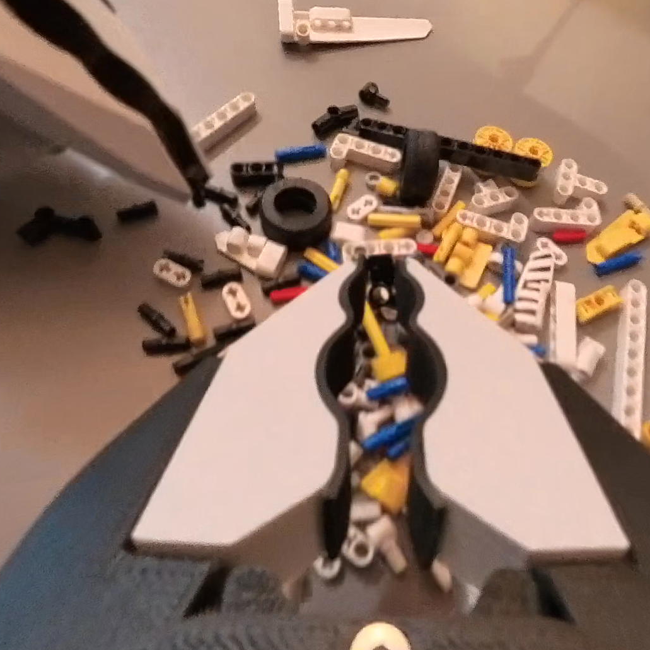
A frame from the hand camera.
**Question:** Depth of the point at <615, 218> from the viewer? Measure in millimeters.
**Answer:** 226

**Question:** Depth-wise, the point at <307, 62> or the point at <48, 577>: which comes first?
**Answer:** point at <48, 577>

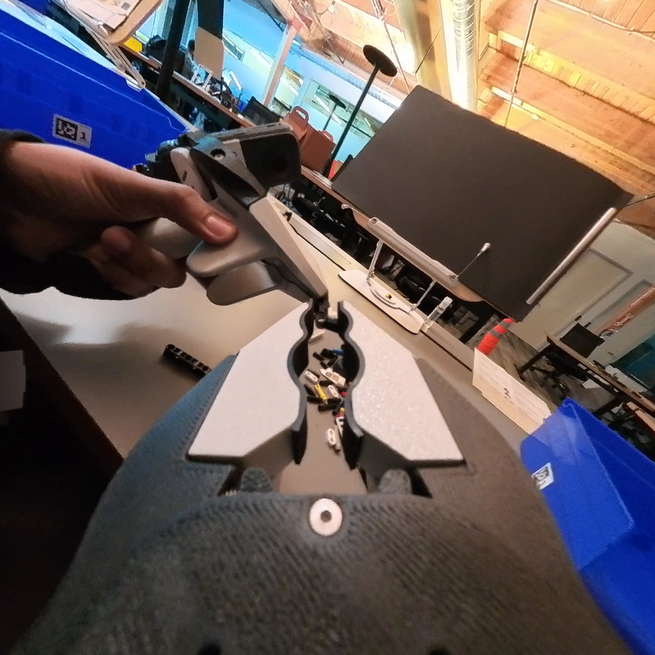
**Question:** Depth of the point at <558, 218> from the viewer? Measure in millimeters.
**Answer:** 493

**Question:** Depth-wise, the point at <355, 271> or the point at <505, 88>: which comes first?
**Answer:** point at <355, 271>

